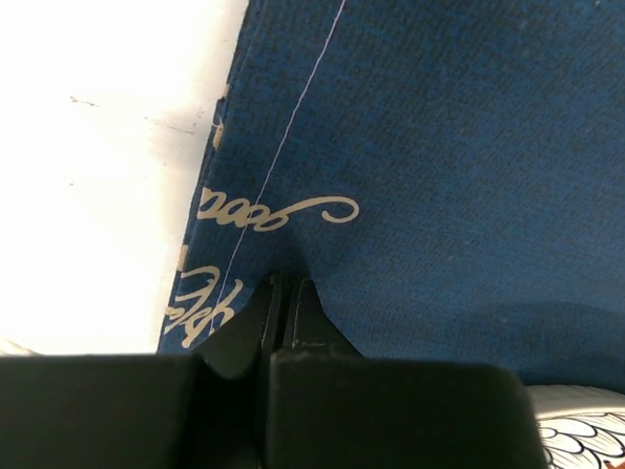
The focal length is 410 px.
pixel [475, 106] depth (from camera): 108 millimetres.
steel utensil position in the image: No steel utensil in view.
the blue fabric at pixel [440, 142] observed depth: 114 millimetres.
